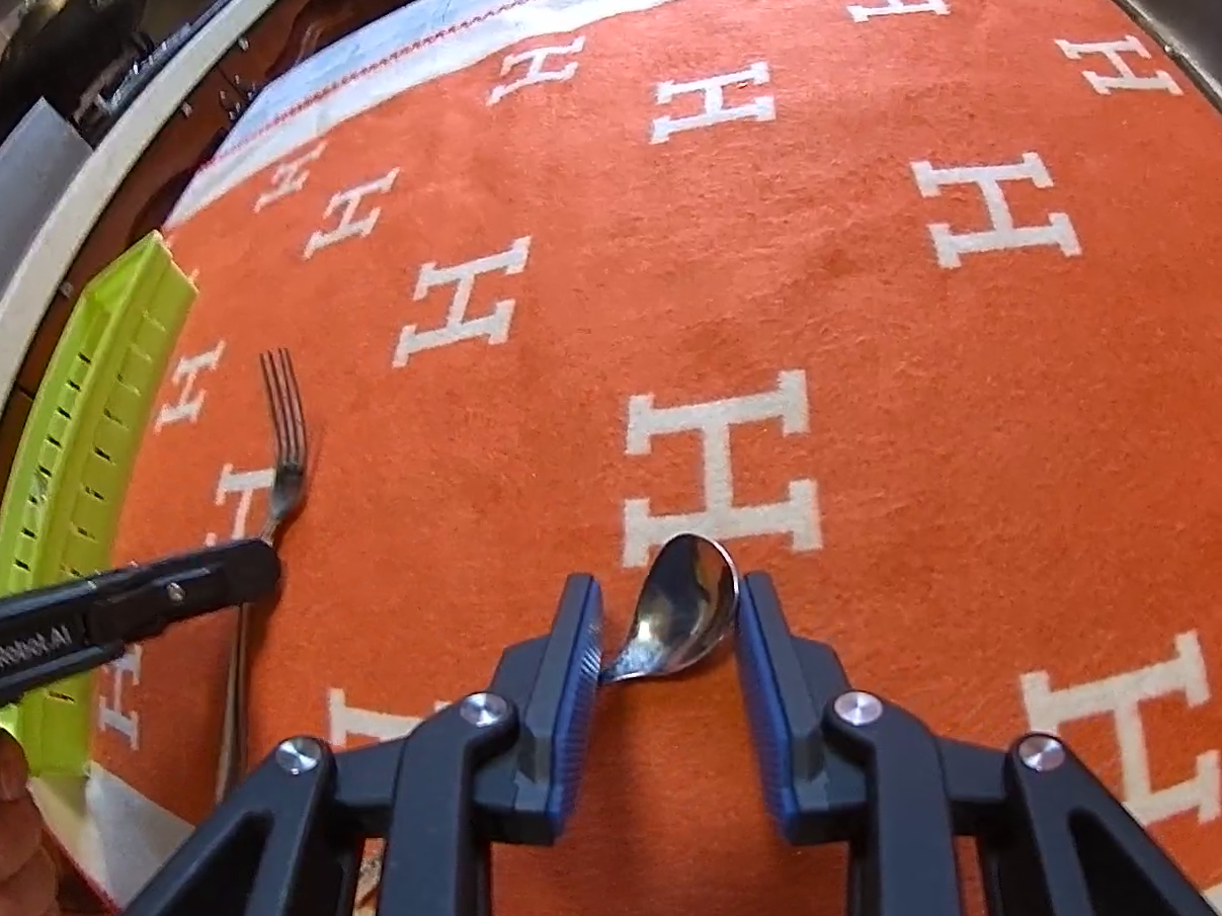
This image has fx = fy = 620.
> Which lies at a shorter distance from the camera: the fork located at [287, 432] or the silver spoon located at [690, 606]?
silver spoon
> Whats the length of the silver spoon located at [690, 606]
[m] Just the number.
0.033
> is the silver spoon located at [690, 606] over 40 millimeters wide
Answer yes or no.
no
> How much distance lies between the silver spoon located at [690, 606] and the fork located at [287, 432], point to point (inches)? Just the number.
6.4
